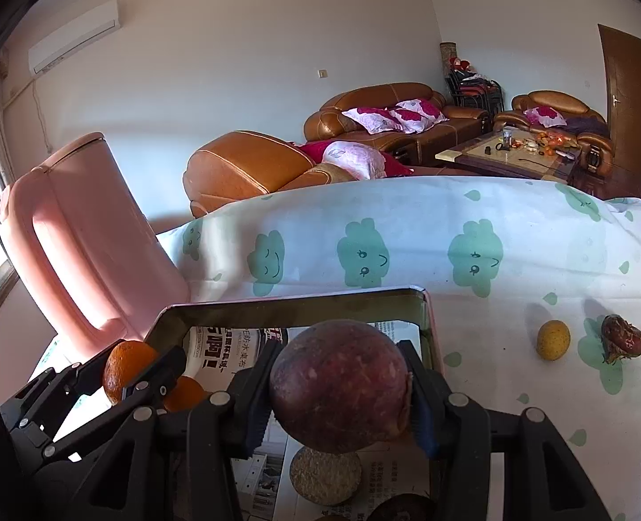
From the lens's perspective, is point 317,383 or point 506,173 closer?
point 317,383

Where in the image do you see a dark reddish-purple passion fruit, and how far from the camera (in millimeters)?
(341, 385), 75 millimeters

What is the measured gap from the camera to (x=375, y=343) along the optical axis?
8.6cm

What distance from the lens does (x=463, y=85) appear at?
282.9cm

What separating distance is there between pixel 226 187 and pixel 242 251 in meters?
1.019

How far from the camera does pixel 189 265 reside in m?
0.316

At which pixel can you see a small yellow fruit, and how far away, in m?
(553, 340), 0.117 m

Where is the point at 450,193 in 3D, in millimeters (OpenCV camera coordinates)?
(107, -57, 204)

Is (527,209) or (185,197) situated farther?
(185,197)

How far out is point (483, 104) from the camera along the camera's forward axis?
273.0cm

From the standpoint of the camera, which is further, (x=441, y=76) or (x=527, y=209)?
(x=441, y=76)

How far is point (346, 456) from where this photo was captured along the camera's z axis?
0.320ft

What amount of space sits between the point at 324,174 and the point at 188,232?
31.20 inches

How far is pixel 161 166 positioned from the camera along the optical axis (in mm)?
1822

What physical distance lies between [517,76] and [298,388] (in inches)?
176.05

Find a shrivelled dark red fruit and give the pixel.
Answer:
[623,339]

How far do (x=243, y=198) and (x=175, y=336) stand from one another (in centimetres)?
99.1

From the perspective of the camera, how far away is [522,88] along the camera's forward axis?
96.47 inches

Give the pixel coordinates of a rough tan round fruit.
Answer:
[325, 476]

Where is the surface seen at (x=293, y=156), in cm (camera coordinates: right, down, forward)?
(-11.8, -43.5, 108.2)

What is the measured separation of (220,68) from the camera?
1.750 metres
